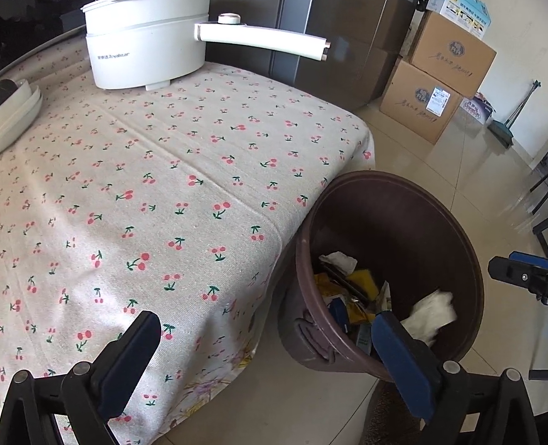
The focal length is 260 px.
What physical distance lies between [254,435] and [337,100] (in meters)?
0.899

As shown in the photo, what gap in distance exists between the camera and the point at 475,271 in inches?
10.19

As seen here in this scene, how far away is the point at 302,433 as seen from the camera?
1.109 feet

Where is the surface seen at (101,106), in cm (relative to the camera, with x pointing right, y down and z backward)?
(-26.6, -18.9, -30.2)

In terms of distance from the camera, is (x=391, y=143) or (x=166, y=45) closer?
(x=166, y=45)

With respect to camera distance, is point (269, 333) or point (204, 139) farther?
point (269, 333)

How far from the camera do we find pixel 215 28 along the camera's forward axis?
0.307 meters

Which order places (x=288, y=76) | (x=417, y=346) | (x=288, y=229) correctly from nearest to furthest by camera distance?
1. (x=417, y=346)
2. (x=288, y=229)
3. (x=288, y=76)

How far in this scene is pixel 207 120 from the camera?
0.955ft

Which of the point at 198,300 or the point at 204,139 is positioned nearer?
the point at 198,300

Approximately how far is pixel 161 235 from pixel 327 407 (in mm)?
429

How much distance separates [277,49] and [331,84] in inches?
14.45

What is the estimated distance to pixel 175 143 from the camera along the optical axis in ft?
0.838

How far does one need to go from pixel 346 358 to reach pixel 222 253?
0.481ft

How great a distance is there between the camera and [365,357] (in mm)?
182

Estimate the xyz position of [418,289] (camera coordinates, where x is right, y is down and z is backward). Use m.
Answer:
(0.249, 0.111, -0.376)

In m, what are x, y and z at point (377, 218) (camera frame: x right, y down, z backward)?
(0.162, -0.007, -0.377)

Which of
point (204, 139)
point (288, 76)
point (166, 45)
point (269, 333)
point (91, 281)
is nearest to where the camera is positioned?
point (91, 281)

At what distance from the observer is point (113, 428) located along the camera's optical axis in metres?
0.108

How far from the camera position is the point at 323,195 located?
273 mm

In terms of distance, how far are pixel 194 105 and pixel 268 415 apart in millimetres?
512

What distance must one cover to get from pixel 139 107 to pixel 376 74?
95.3 centimetres

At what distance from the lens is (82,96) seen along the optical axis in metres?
0.326
